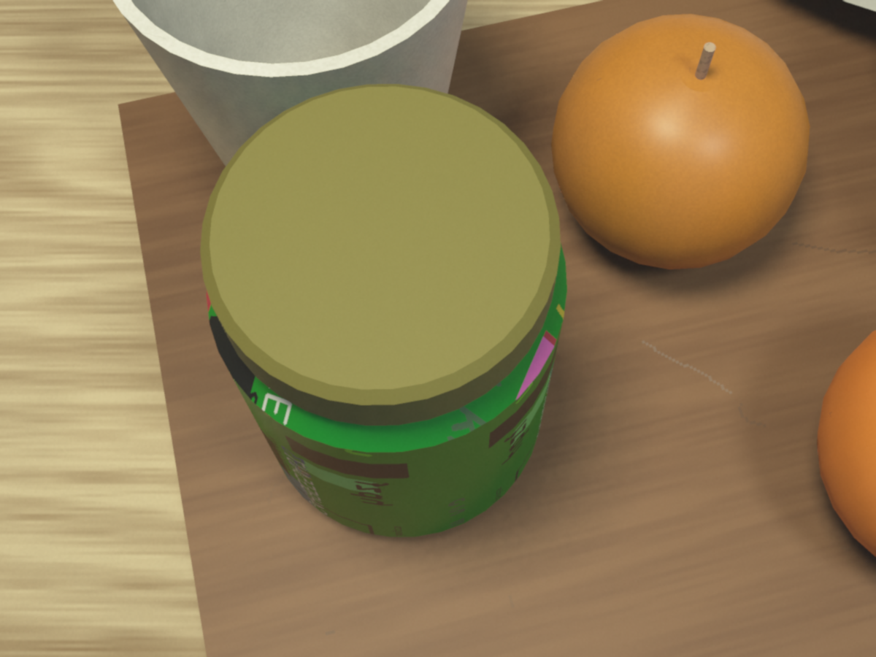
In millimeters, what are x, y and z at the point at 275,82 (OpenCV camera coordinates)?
(-31, -47, 215)

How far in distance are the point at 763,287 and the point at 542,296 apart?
124 millimetres

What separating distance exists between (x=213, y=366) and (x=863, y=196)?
179 mm

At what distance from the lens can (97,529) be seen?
0.272 metres

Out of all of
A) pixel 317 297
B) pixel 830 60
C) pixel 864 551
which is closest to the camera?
pixel 317 297

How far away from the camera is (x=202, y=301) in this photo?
0.294 metres

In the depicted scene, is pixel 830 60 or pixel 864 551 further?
pixel 830 60

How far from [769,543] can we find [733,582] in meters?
0.013

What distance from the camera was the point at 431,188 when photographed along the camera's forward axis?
0.196 meters

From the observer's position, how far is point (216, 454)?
278mm

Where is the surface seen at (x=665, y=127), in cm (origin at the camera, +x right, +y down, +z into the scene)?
(5.0, -4.5, 24.8)

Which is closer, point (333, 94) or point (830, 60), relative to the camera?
point (333, 94)

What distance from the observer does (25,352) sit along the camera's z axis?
11.43 inches

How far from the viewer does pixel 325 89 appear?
0.220 metres

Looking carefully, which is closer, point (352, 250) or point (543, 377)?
point (352, 250)

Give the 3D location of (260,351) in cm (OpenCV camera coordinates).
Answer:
(-2.9, 0.4, 18.5)

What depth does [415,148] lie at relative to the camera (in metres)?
0.199

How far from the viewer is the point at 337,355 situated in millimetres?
184

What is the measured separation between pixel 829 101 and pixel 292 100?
16.8 cm

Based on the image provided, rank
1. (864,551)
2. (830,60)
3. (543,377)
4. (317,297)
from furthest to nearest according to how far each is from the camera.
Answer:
(830,60)
(864,551)
(543,377)
(317,297)

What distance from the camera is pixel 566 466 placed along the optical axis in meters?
0.275

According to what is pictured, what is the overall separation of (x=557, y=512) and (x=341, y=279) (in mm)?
107

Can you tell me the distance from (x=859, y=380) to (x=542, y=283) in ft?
0.292
